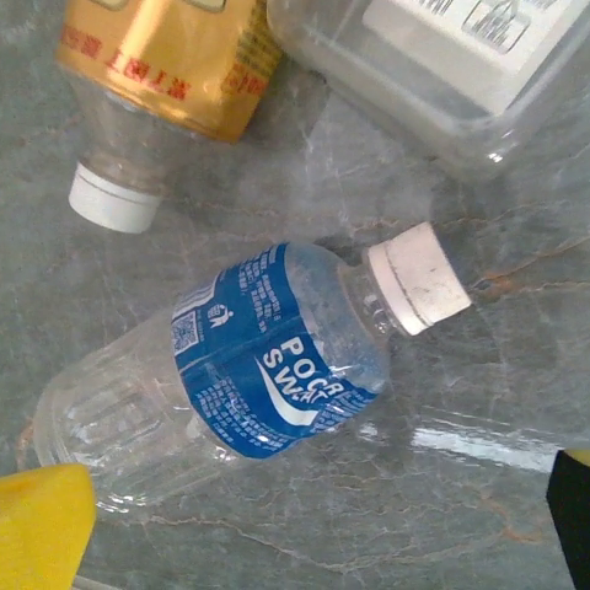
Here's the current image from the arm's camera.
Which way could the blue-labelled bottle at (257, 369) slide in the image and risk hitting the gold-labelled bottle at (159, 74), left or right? left
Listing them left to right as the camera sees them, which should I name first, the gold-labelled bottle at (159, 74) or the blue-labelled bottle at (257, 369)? the gold-labelled bottle
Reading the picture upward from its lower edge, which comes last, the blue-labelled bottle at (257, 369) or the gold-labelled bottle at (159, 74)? the gold-labelled bottle
